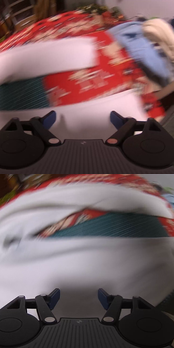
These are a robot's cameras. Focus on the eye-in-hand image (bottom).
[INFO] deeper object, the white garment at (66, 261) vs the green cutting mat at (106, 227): green cutting mat
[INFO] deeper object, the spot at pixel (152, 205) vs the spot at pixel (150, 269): spot at pixel (152, 205)
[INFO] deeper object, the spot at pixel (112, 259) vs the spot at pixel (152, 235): spot at pixel (152, 235)
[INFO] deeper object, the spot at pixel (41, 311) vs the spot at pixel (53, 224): spot at pixel (53, 224)
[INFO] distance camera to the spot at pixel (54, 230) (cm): 22
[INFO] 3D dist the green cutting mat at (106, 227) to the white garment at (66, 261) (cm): 13
